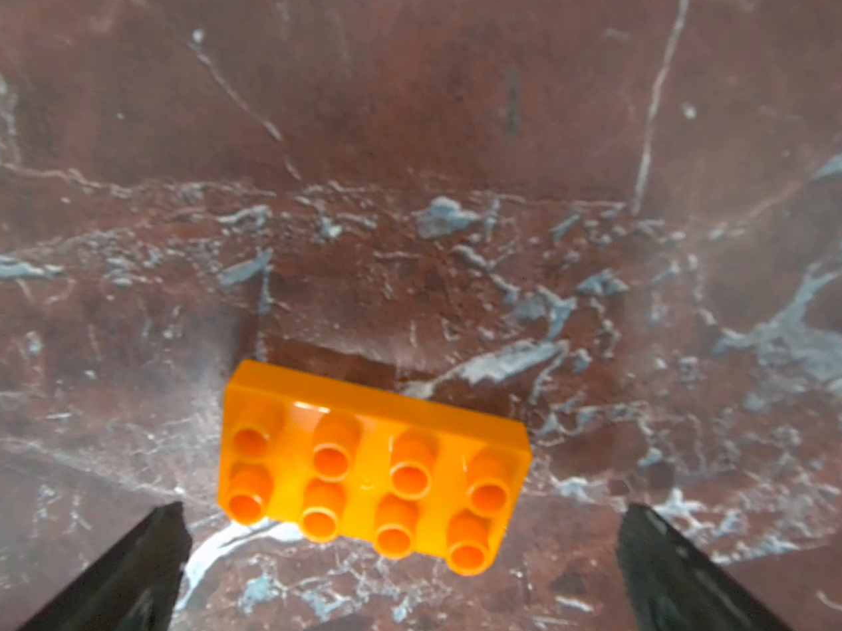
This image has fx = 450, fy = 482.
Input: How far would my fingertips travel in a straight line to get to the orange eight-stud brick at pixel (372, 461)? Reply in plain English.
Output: The distance separating the orange eight-stud brick at pixel (372, 461) from the fingertips is 0.6 in.
